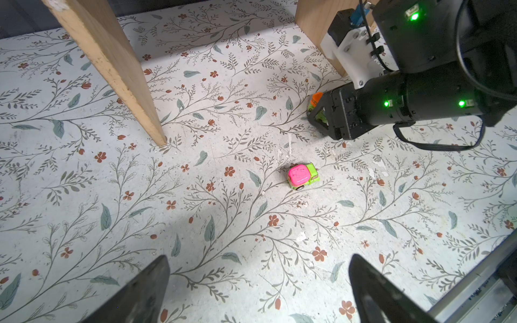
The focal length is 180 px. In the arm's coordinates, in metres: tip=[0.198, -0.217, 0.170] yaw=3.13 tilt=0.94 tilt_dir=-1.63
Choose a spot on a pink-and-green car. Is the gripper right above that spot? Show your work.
Pink-and-green car: pixel (302, 175)
Where the gripper would land: (249, 262)
Error right in the image ≈ 0.072 m
Error up in the image ≈ 0.101 m
Image right, in the arm's axes = (cos(yaw), sin(yaw)) = (cos(3.13), sin(3.13)) = (-1.000, 0.012)
Image up, in the arm's axes = (-sin(yaw), cos(yaw)) = (-0.012, -1.000)
Move = error right * image right + error up * image up = 0.072 * (-1.000, 0.012) + 0.101 * (-0.012, -1.000) = (-0.073, -0.100) m
Goal = tip + move = (0.198, -0.217) + (-0.073, -0.100) = (0.125, -0.317) m
Length of the move = sqrt((-0.073)^2 + (-0.100)^2) = 0.124 m
Lined up (within 0.02 m)? 0.124 >= 0.02, so no
